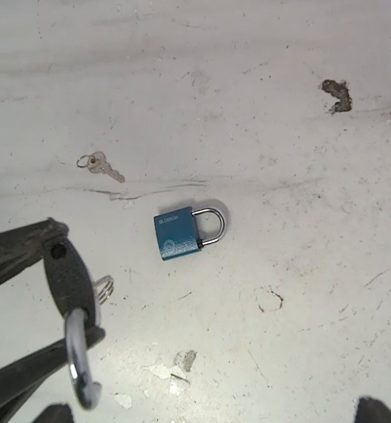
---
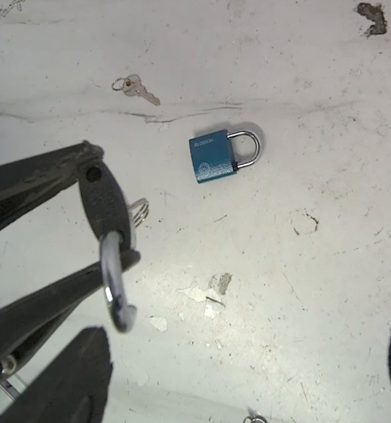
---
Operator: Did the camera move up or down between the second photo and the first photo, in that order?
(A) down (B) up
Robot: B
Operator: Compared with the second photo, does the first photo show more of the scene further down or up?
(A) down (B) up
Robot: B
